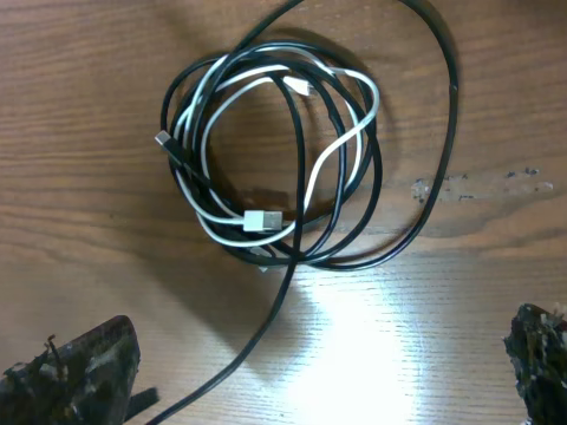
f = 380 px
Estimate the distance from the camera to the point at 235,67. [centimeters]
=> roughly 25.6cm
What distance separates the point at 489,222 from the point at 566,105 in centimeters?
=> roughly 7.8cm
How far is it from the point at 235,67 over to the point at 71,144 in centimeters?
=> roughly 15.3cm
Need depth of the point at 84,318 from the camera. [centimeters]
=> roughly 34.9cm
